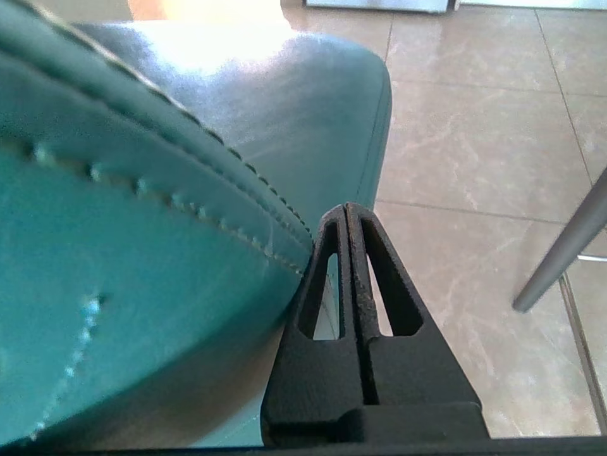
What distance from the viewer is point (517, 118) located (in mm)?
1290

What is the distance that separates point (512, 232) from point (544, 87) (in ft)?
2.350

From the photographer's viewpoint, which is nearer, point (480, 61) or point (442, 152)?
point (442, 152)

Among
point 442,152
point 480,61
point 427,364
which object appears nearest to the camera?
point 427,364

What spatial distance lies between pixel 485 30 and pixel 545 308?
1.326 meters

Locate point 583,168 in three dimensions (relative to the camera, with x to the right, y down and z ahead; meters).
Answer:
(0.786, -0.167, 1.123)

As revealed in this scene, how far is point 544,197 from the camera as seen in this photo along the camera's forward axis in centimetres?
106.3

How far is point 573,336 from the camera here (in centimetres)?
81.0

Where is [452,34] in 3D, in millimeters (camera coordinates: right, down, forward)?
(622, -806, 1687)

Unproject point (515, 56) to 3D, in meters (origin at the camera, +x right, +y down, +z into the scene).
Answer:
(0.810, -0.654, 1.541)

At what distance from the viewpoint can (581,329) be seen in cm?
81.6

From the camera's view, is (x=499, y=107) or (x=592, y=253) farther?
(x=499, y=107)

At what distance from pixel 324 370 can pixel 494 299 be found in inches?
35.95

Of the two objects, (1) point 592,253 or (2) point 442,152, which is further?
(2) point 442,152

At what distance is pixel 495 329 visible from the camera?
2.731 feet

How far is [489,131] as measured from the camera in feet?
4.121

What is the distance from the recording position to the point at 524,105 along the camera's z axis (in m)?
1.333

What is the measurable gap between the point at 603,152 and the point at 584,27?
32.54 inches

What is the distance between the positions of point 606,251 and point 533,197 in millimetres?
210

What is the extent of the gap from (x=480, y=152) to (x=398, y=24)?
90.0cm

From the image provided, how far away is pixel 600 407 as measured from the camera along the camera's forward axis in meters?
0.718

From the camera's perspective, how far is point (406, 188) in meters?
1.118

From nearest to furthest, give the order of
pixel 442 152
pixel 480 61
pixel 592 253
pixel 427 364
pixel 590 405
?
pixel 427 364 → pixel 590 405 → pixel 592 253 → pixel 442 152 → pixel 480 61
